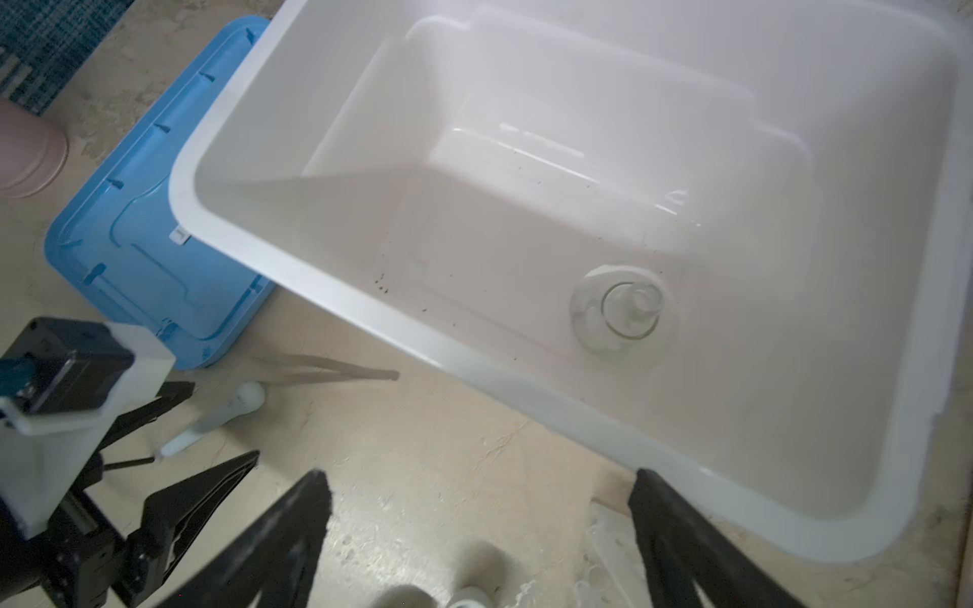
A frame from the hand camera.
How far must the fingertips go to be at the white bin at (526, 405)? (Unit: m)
0.044 m.
